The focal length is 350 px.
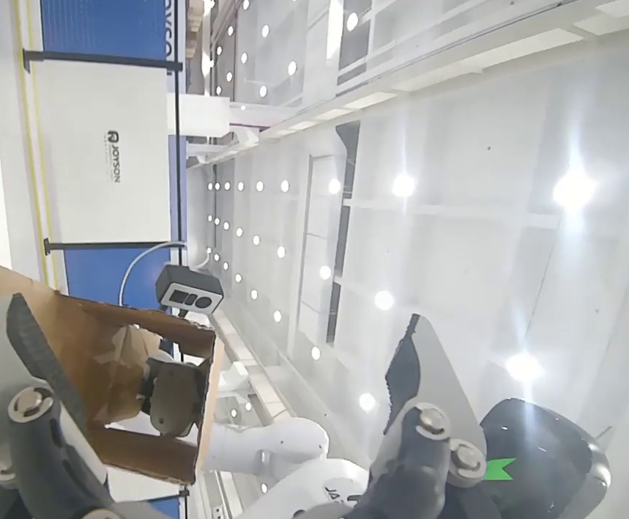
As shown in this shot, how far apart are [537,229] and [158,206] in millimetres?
3905

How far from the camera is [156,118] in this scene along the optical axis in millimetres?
2746

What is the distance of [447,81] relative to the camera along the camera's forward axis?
16.418 ft

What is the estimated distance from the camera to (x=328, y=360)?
6.502 m

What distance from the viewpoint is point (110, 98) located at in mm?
2575

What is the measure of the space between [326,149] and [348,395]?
4.344 meters

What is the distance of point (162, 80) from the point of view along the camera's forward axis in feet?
8.916

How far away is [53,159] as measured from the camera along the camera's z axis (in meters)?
2.471

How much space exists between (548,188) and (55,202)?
476.4cm

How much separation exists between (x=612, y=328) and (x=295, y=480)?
4.347 meters

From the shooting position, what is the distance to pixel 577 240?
13.100 ft

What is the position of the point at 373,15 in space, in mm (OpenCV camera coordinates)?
(766, -3235, 5189)

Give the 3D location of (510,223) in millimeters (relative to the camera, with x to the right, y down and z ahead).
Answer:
(2143, -376, 4438)

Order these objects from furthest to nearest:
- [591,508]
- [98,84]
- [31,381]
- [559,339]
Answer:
[559,339] > [98,84] > [591,508] > [31,381]

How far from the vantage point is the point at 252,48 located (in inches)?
269.89

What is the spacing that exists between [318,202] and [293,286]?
1.752m

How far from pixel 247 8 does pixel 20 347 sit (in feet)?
26.422

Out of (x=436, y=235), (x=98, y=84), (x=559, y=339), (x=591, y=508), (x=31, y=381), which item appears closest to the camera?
(x=31, y=381)

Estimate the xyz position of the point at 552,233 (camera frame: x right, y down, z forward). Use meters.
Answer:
(2.423, -0.251, 4.145)

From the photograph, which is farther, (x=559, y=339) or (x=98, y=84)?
(x=559, y=339)

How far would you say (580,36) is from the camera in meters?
3.804

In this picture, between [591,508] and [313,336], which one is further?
[313,336]

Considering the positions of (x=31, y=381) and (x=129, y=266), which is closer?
(x=31, y=381)
